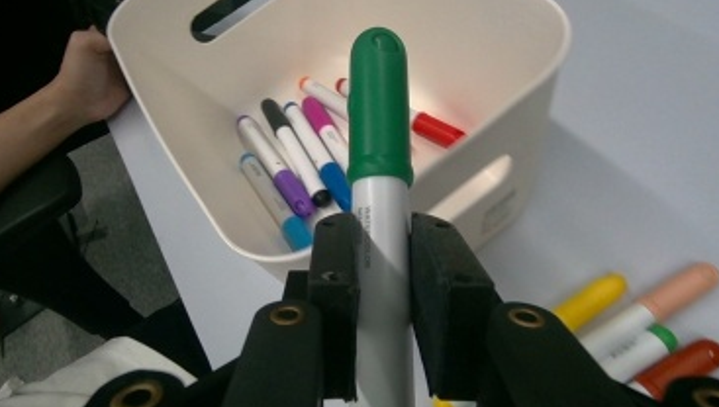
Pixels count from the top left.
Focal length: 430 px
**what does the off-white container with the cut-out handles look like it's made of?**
smooth plastic

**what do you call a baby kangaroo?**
a joey

**please estimate depth for the spot at pixel (343, 249)
(in meters)**
0.085

**So how far away from us is the marker at (379, 157) in this picture (meters)?**
0.102

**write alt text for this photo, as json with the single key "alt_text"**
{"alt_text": "a black gripper holds up a green-capped marker in front of an off-white bin with more colorful markers inside"}

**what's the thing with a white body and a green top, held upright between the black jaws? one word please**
marker

